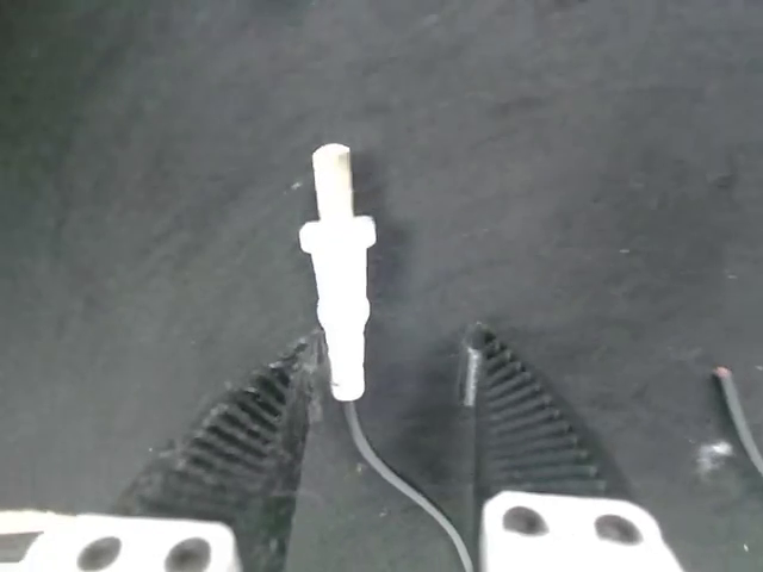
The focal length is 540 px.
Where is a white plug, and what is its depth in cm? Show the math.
Position in the image: (336, 268)
Edge pixels: (337, 144), (337, 399)
Apparent size = 399 − 144 = 255 px
Physical size ≈ 6.2 cm
Depth = focal length × physical size / apparent size = 540 × 6.2 / 255 = 13.1 cm
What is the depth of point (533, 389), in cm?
10.2
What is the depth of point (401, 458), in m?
0.151
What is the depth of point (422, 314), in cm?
13.6
